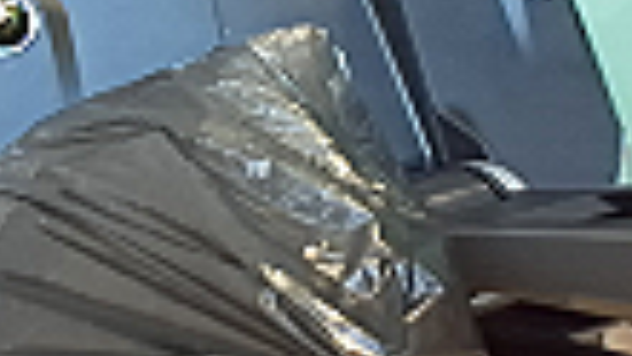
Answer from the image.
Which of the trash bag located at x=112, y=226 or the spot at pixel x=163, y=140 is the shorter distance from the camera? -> The trash bag located at x=112, y=226.
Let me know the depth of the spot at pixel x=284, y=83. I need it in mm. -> About 194 millimetres.
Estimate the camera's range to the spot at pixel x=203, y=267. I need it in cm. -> About 13.7 centimetres.
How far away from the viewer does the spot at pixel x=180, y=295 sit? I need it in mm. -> About 131 millimetres.
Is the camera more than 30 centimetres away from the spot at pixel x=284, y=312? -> No.
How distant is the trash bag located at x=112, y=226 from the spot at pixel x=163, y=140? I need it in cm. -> About 3.5 centimetres.
